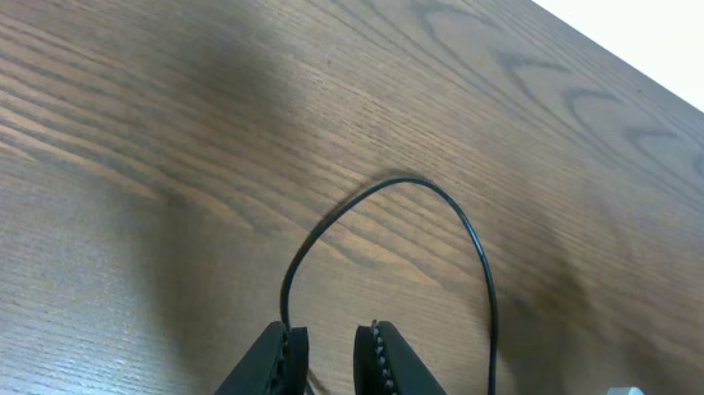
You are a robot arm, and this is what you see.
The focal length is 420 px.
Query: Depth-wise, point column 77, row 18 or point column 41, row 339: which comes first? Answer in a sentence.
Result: Point column 41, row 339 sits closer.
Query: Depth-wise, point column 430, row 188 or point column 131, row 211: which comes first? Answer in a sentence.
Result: Point column 131, row 211 sits closer.
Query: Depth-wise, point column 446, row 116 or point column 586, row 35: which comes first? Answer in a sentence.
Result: Point column 446, row 116 sits closer.
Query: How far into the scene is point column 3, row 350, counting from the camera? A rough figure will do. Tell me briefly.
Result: Depth: 8 in.
